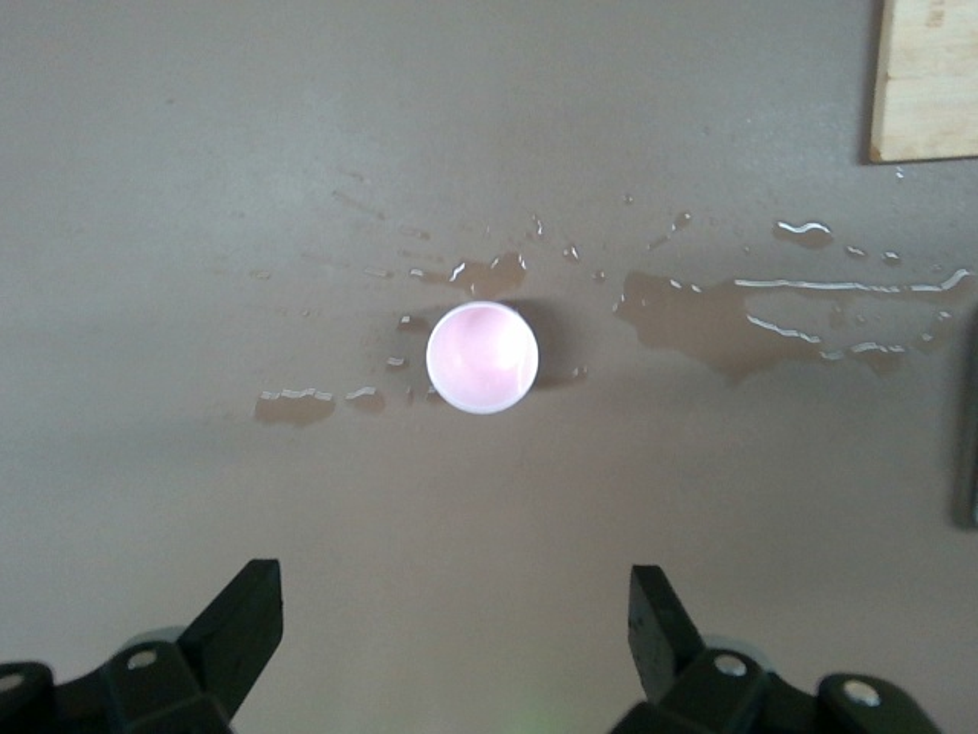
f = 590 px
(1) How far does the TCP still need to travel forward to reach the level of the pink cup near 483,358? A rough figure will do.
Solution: About 27 centimetres.
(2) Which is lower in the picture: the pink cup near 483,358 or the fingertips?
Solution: The fingertips.
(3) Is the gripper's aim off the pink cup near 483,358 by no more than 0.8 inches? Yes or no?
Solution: No.
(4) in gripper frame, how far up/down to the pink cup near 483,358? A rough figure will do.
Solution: 5 centimetres up.
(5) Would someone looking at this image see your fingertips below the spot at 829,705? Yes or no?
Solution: No.
